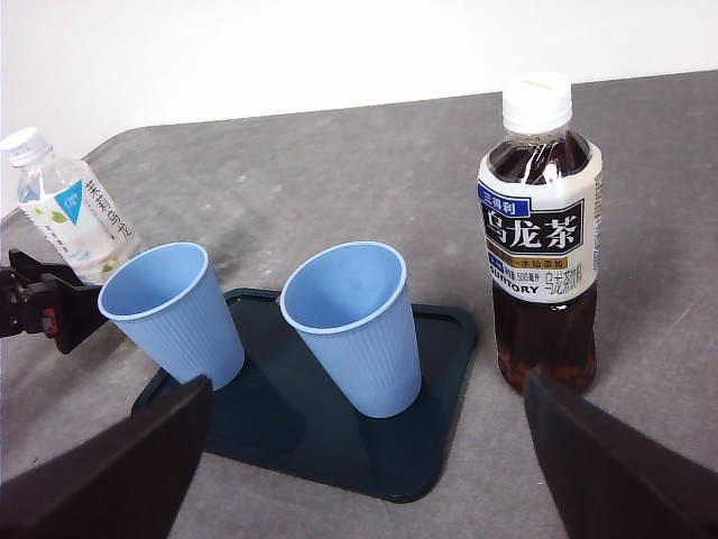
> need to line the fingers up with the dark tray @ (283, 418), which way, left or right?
left
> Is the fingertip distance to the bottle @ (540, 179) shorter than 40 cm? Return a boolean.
true
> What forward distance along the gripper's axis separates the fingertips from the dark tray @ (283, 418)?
21.0 cm
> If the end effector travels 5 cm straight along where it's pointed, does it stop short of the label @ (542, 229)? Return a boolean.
true
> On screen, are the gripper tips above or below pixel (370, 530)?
above
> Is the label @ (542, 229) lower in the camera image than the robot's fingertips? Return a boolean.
false
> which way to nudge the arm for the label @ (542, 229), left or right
right
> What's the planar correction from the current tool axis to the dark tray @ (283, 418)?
left by 6.4 cm / down by 17.1 cm
